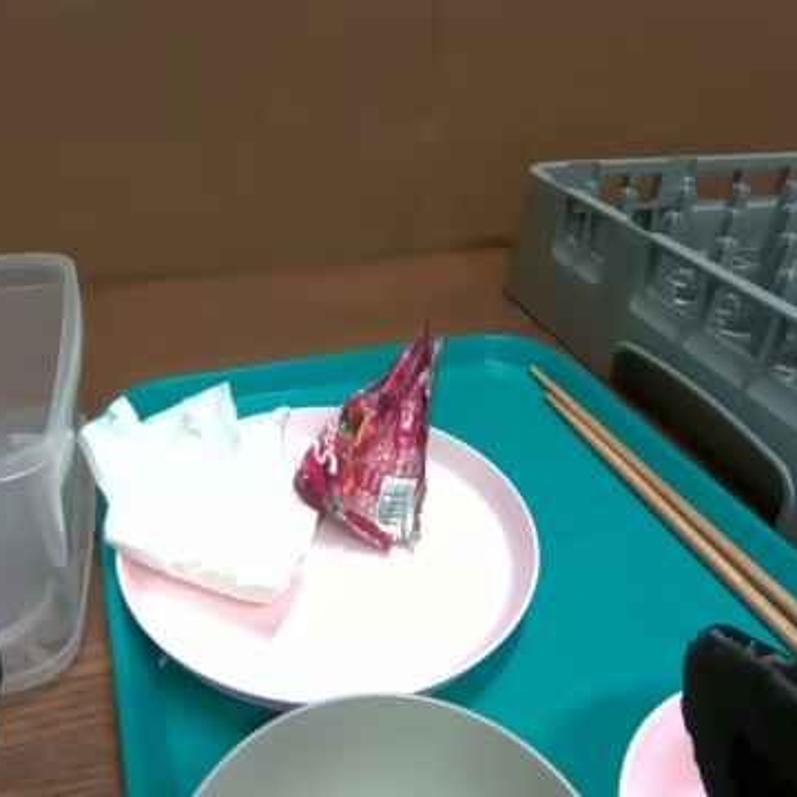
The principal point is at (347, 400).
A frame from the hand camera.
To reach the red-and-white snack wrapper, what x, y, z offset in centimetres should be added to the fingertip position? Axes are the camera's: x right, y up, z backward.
(0.7, -0.4, -24.6)
